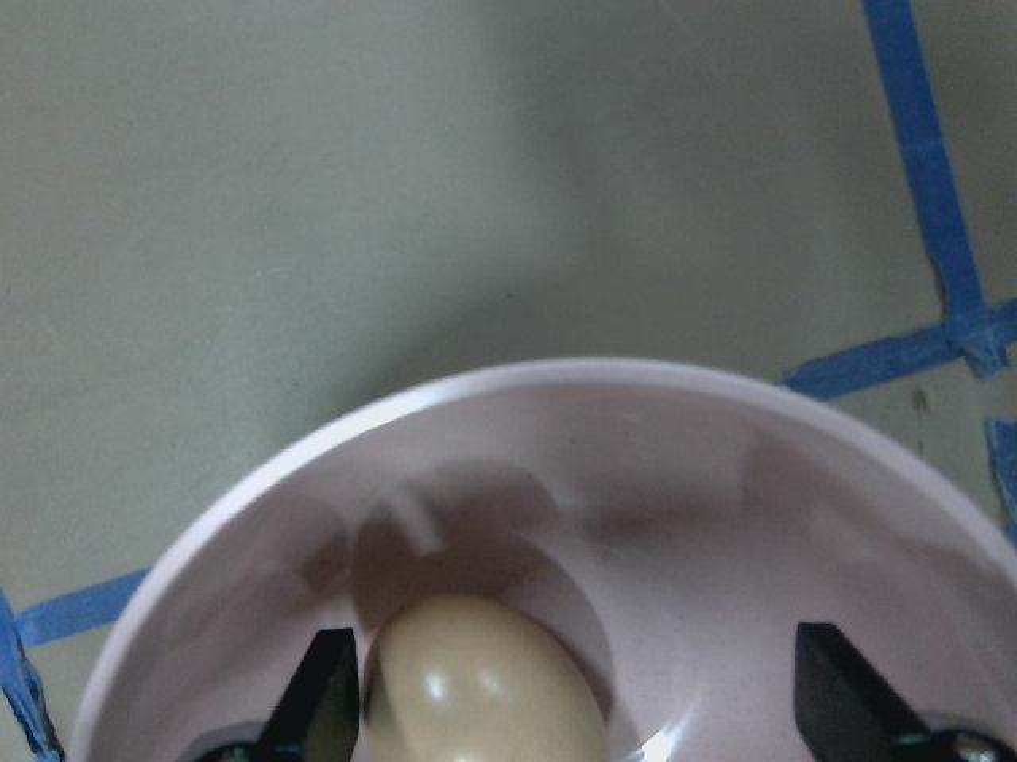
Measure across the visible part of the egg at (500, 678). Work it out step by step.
Actual span: about 4.4 cm
Edges: (366, 678), (583, 678)
Span in the image = 583 - 366 = 217 px
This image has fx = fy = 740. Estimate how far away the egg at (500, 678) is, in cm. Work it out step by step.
Depth = focal length * actual span / span in the image = 740 * 4.4 / 217 = 15.0 cm
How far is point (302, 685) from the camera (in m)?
0.125
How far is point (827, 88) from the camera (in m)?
0.159
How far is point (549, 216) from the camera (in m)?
0.162
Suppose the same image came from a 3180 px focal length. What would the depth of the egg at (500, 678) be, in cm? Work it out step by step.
Depth = focal length * actual span / span in the image = 3180 * 4.4 / 217 = 64.5 cm
